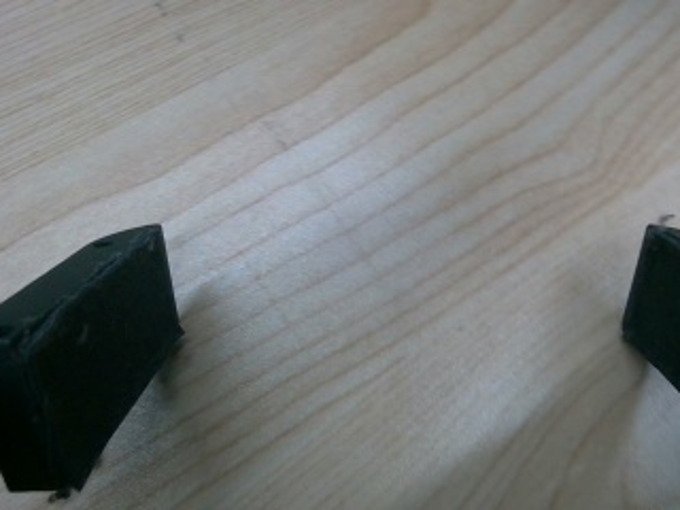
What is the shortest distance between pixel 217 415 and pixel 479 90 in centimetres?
10.2

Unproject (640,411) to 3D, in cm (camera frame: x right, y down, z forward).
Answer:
(6.3, 3.3, 9.2)

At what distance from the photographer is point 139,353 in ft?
0.25

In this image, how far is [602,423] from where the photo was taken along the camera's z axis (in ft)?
0.30

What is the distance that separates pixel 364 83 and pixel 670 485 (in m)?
0.12

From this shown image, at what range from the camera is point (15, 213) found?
111 mm

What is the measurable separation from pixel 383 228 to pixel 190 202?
0.05 metres

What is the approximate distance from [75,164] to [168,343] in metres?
0.06

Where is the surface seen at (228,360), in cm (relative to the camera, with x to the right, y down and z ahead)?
(-2.3, 2.2, 9.9)

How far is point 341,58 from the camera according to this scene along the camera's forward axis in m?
0.12

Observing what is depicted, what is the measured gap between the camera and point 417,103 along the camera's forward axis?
0.392 feet

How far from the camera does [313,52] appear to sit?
12.6 cm

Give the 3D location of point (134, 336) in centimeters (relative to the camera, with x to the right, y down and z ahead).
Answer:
(-3.2, 1.3, 7.5)

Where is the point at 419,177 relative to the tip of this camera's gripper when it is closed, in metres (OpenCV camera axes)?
(0.003, -0.025, 0.000)

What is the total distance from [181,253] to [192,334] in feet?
0.06

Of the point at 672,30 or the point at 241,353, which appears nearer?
the point at 241,353

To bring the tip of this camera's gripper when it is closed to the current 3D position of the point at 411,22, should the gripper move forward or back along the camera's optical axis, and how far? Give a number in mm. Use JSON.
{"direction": "forward", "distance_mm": 18}

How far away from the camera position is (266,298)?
0.10 m

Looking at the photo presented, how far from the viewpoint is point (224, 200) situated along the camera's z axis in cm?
11.1

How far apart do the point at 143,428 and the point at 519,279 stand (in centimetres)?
8.6

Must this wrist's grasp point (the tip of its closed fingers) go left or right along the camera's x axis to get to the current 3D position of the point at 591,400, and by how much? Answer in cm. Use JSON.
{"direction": "right", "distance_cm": 3.6}

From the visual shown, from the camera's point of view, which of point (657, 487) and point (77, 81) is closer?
point (657, 487)

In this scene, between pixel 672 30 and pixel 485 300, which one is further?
pixel 672 30

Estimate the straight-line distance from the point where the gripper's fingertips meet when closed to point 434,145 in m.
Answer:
0.04

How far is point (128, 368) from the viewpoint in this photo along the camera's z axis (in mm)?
73
